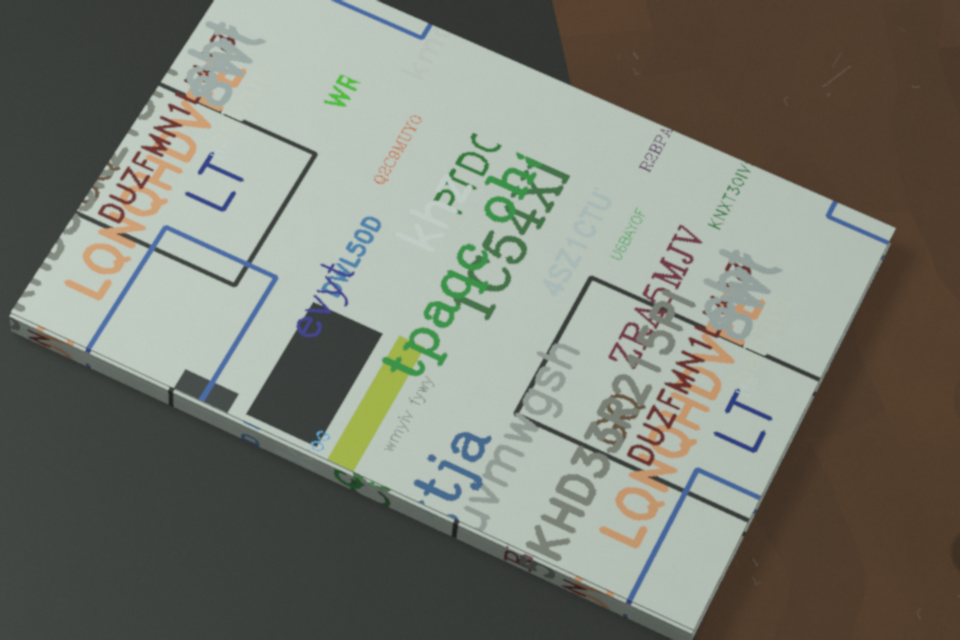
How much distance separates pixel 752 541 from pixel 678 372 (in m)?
0.06

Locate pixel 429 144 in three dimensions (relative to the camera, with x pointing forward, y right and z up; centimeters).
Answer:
(112.9, -1.7, 5.8)

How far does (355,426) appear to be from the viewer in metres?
1.08

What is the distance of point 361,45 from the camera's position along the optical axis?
1.15 metres

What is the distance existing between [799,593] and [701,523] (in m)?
0.04

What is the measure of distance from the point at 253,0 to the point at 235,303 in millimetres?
118

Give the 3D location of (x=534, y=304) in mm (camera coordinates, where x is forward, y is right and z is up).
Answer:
(1101, 18, 5)

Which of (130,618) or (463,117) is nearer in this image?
(130,618)

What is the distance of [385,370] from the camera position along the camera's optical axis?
1.09 m

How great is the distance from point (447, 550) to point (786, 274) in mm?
146

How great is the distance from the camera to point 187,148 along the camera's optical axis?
1.12 metres

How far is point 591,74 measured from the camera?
115.9cm

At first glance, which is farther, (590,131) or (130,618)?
(590,131)

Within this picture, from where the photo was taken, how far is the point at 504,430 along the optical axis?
3.537ft

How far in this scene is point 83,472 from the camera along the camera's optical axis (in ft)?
3.52

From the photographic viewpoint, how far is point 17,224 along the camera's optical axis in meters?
1.12
